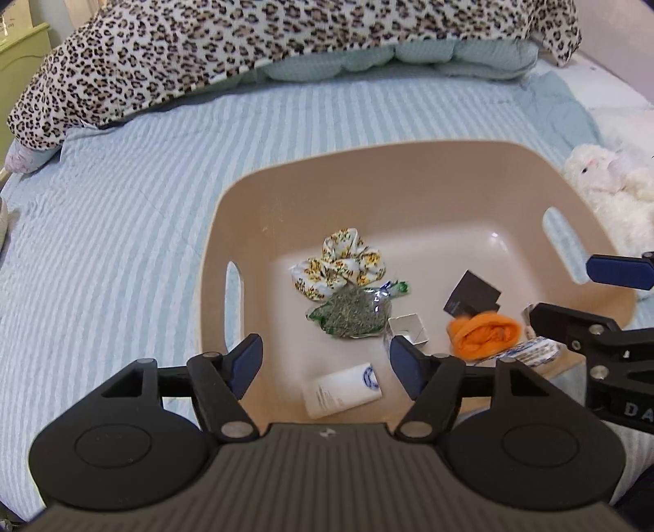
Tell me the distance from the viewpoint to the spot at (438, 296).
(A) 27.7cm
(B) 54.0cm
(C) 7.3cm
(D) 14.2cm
(A)

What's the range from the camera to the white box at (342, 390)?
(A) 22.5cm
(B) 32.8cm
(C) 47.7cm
(A)

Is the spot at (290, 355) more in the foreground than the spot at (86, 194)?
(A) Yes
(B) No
(A)

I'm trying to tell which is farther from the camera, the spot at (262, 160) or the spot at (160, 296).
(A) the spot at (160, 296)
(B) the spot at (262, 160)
(B)

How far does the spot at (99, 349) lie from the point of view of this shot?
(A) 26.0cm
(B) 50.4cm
(A)

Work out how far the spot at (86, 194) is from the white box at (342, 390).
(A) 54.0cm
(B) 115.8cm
(A)

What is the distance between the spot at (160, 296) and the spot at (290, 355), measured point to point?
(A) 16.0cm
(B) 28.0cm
(A)

